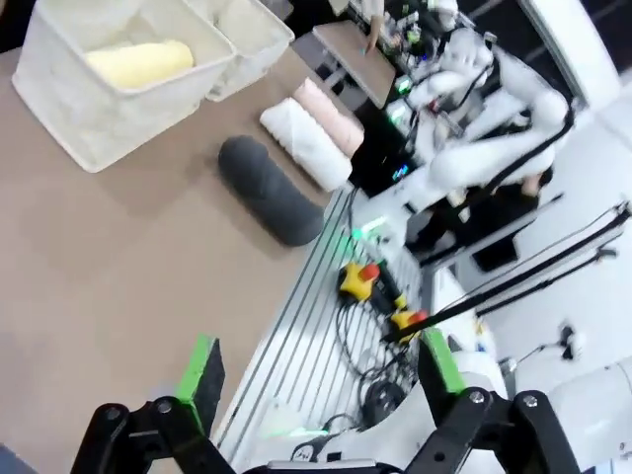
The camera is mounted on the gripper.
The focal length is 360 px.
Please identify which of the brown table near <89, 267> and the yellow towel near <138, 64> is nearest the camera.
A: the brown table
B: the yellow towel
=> A: the brown table
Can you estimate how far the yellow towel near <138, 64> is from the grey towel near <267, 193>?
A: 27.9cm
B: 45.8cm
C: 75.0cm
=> A: 27.9cm
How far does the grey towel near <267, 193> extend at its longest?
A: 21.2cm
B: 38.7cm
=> A: 21.2cm
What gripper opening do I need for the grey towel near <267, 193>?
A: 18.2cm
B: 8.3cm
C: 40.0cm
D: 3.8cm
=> B: 8.3cm
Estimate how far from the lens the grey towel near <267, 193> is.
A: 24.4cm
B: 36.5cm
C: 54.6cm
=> C: 54.6cm
